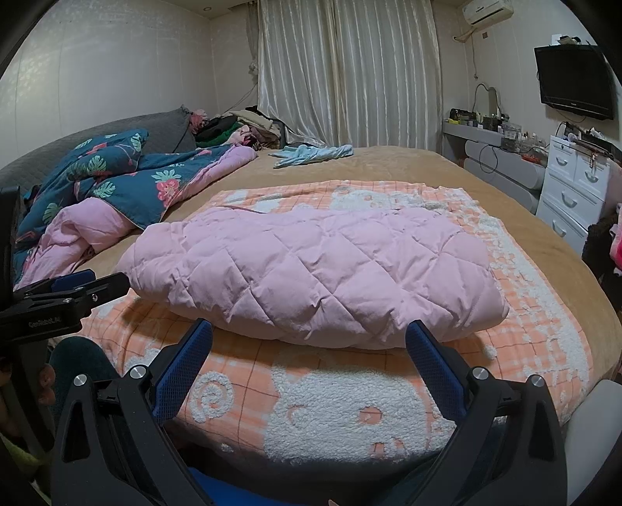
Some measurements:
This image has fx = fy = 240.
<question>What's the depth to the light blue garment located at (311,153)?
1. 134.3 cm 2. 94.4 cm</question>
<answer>1</answer>
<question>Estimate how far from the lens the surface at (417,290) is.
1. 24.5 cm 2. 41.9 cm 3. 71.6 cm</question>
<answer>1</answer>
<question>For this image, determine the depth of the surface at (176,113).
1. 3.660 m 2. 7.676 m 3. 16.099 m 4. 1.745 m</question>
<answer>4</answer>
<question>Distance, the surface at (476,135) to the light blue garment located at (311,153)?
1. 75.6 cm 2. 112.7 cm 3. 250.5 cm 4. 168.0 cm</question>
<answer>4</answer>
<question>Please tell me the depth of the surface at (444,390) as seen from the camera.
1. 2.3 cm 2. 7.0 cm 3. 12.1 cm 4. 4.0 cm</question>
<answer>2</answer>
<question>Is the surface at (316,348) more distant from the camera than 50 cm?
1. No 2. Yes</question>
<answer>1</answer>
